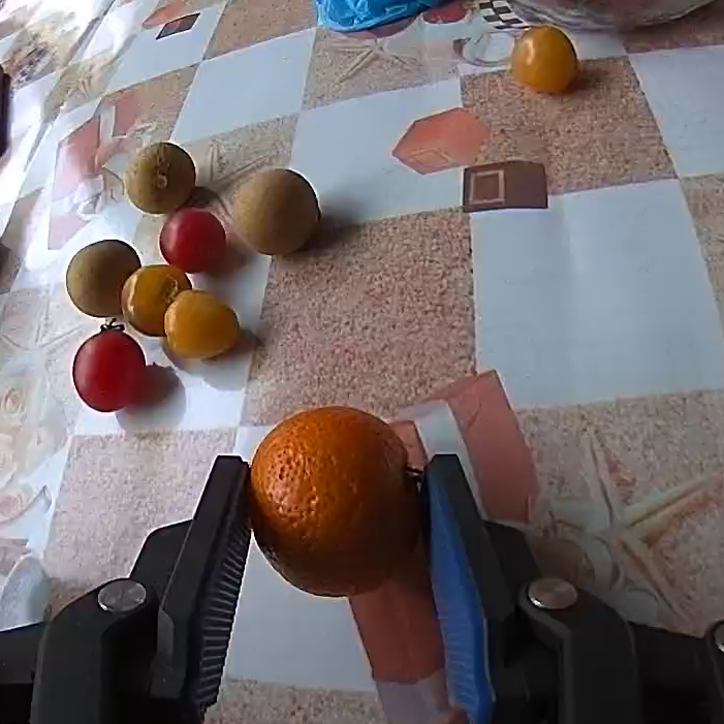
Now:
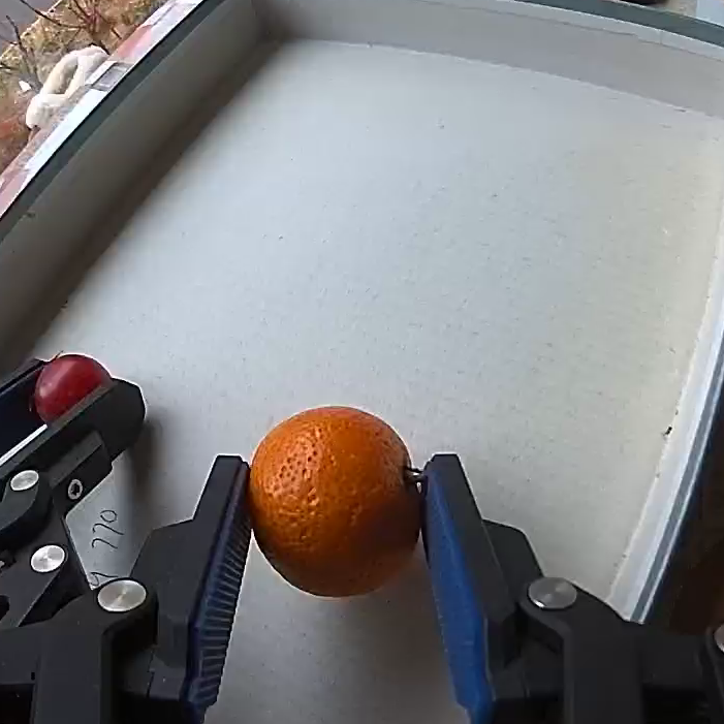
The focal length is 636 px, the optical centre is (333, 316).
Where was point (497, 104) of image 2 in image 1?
out of view
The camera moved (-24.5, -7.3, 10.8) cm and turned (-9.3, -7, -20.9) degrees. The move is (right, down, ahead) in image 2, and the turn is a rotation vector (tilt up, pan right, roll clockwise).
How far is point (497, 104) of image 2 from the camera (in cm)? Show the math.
In image 1: out of view, so can't triangulate
Depth: about 20.6 cm
